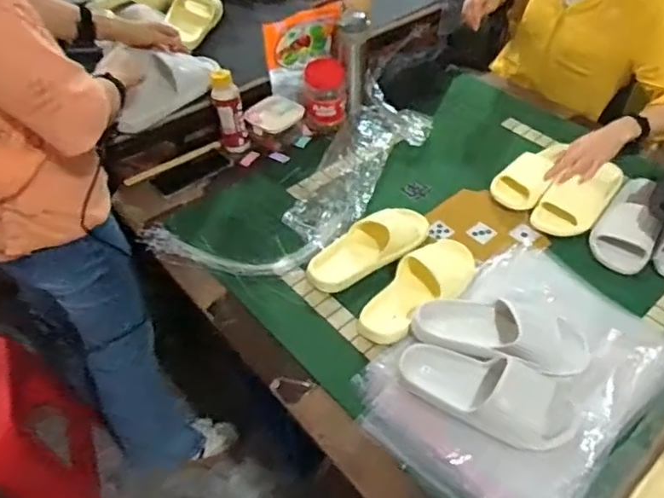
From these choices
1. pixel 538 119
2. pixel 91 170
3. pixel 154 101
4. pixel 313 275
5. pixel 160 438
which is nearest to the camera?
pixel 91 170

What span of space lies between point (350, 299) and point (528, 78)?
2.489 feet

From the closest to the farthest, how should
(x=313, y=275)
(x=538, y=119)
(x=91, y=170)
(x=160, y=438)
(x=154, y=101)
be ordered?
(x=91, y=170)
(x=313, y=275)
(x=154, y=101)
(x=538, y=119)
(x=160, y=438)

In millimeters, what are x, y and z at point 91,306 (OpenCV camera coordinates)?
(-419, 101, 1041)

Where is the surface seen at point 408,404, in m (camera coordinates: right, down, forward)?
(0.105, 0.213, 0.789)

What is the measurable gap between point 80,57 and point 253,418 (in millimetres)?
843

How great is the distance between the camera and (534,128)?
1233 millimetres

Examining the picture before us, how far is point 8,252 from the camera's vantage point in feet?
2.96

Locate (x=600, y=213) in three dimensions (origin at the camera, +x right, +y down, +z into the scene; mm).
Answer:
(493, -65, 1040)

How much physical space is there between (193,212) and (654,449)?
85.2 cm

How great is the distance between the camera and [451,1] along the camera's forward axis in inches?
68.36

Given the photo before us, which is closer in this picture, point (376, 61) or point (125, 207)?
point (125, 207)

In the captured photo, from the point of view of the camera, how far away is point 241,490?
1321 millimetres

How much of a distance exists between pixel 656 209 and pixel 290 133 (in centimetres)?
70.8

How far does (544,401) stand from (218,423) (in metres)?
0.85

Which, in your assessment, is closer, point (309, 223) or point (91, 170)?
point (91, 170)

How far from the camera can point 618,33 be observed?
1.15m

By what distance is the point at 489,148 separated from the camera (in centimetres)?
119.8

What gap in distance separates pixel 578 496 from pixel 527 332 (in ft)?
0.82

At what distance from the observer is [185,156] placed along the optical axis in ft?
3.90

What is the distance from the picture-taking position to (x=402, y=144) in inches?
47.40

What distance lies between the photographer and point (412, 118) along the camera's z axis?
4.122ft

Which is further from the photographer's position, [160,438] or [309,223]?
[160,438]
